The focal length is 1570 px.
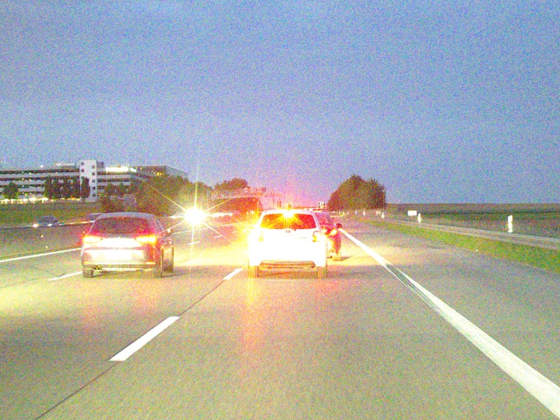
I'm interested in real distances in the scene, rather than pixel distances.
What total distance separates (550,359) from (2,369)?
5.40 meters

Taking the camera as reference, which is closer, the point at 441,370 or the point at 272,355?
the point at 441,370

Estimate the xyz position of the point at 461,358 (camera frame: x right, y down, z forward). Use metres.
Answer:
(1.84, 1.49, 15.84)

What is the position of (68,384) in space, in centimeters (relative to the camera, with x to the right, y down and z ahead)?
(-181, 148, 1352)

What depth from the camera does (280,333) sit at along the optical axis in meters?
19.1

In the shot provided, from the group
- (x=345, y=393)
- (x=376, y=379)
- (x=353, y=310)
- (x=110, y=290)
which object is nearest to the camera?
(x=345, y=393)

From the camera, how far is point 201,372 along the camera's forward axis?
47.7ft

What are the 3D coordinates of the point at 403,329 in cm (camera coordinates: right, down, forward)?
(155, 150, 1982)

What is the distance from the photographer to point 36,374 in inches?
566

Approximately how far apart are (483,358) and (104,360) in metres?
3.80

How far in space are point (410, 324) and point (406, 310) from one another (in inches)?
124

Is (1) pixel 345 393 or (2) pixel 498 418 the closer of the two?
(2) pixel 498 418

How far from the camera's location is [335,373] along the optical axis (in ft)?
47.7

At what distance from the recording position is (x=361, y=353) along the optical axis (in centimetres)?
1653

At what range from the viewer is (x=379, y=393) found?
12.9 metres

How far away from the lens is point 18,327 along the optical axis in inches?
773

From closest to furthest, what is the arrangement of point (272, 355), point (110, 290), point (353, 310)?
point (272, 355), point (353, 310), point (110, 290)

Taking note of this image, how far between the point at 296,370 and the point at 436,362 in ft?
5.21

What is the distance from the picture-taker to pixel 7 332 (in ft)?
62.8

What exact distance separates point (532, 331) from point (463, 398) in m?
7.13

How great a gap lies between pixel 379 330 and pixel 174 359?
443 cm

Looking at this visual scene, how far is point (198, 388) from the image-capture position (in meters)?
13.2

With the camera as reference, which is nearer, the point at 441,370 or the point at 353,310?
the point at 441,370
